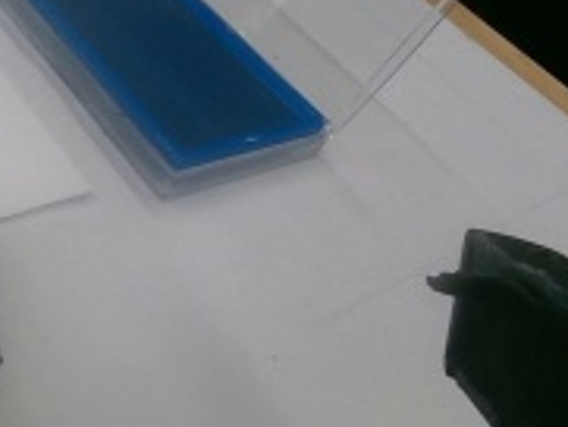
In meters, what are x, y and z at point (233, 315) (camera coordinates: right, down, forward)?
(-0.016, 0.032, 0.215)

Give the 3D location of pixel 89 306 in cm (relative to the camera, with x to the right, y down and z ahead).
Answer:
(-5.7, 2.7, 19.2)

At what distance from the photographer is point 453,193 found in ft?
1.076

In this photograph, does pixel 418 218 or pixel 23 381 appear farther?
pixel 418 218

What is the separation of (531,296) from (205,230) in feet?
0.519

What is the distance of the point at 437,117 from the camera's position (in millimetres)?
374

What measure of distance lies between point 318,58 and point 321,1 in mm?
39

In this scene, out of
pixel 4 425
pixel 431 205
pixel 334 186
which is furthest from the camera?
pixel 431 205

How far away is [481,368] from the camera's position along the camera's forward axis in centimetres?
10.0

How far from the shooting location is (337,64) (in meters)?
0.360

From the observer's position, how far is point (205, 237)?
0.234 m

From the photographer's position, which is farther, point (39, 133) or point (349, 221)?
point (349, 221)

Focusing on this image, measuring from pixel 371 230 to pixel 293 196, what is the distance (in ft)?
0.112

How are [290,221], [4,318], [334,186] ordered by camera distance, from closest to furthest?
1. [4,318]
2. [290,221]
3. [334,186]

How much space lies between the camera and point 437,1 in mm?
282

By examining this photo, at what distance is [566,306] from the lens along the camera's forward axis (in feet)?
0.276

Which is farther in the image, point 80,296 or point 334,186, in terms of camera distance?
point 334,186

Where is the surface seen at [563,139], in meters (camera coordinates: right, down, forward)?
(0.155, -0.041, 0.420)

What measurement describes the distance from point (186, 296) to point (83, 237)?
38mm

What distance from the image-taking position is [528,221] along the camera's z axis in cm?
33.9

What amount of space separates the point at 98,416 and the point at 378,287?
0.122 meters

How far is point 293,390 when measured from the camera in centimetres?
20.5

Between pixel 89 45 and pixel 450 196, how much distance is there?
6.79 inches
